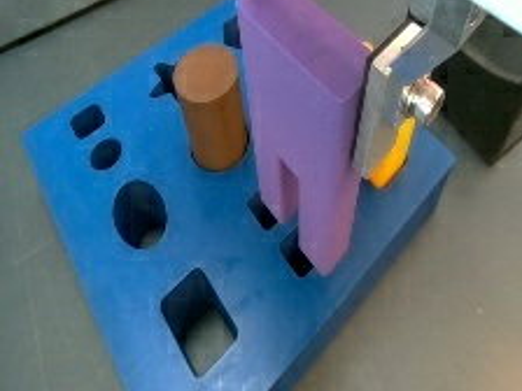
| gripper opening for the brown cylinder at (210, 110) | 3.6 cm |
